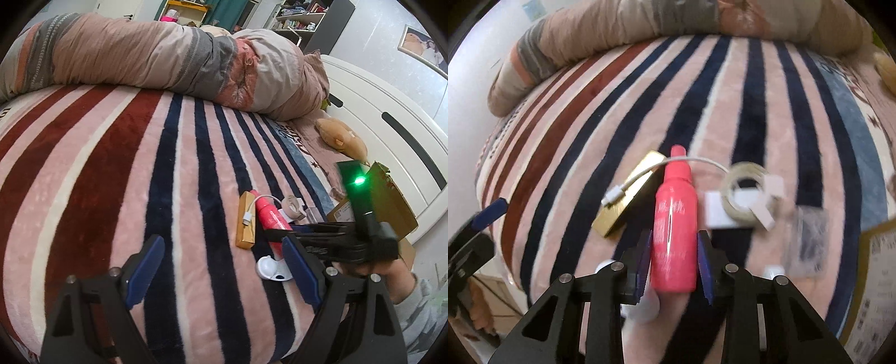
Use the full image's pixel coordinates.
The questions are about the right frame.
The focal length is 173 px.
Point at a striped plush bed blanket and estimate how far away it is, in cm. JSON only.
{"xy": [756, 92], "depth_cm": 17.8}
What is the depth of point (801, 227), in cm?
9.4
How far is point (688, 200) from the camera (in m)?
0.12
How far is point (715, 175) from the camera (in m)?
0.15
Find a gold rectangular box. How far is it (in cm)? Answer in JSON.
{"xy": [627, 201], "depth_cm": 13.8}
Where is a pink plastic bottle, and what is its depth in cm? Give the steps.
Pixel: (675, 224)
Edges: (653, 226), (697, 227)
Size in pixels = √((697 − 653)² + (227 − 226)²) = 44 px
True size ≈ 3.0 cm
Depth = focal length × true size / size in pixels = 173 × 3.0 / 44 = 11.8 cm
